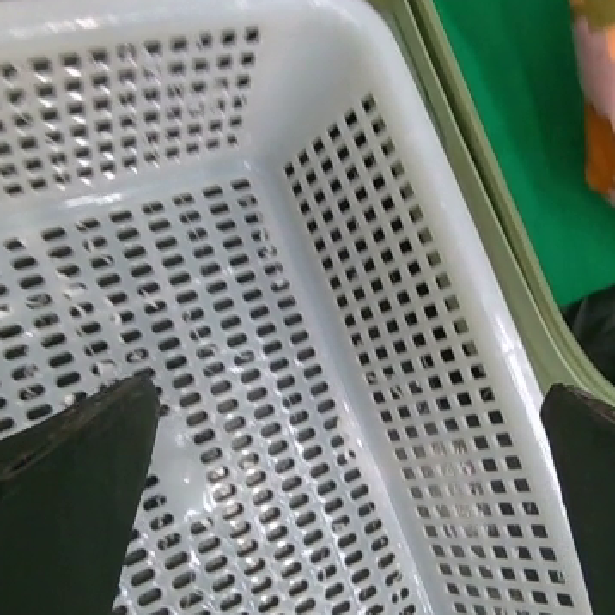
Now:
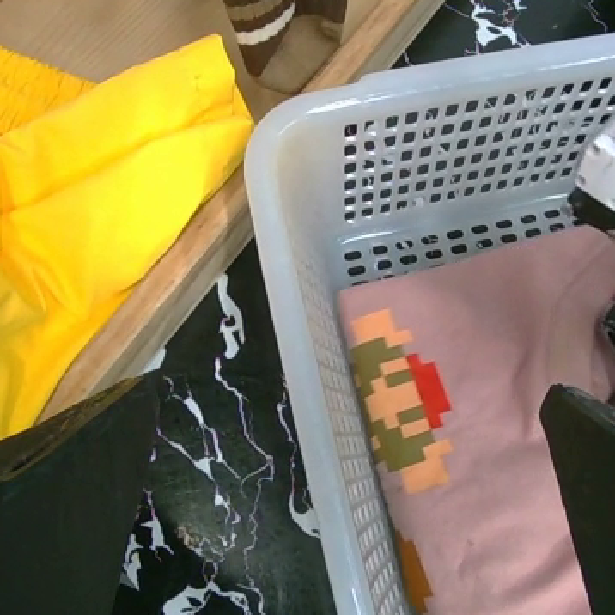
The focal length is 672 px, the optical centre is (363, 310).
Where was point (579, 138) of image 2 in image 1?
[208, 120]
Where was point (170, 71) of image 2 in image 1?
out of view
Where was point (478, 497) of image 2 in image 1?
hidden
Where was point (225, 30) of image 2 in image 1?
out of view
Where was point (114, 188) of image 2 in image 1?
out of view
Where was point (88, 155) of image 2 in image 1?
out of view
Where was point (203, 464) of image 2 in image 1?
out of view
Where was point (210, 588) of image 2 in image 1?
out of view
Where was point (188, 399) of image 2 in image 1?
out of view
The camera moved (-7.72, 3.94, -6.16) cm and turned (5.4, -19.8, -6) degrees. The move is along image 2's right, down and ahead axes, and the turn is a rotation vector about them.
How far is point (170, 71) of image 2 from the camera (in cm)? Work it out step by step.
Same point in image 1: out of view, so can't triangulate
Depth ≈ 31.7 cm
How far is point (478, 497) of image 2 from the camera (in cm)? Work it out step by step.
Same point in image 1: hidden, so can't triangulate
Depth ≈ 32.7 cm
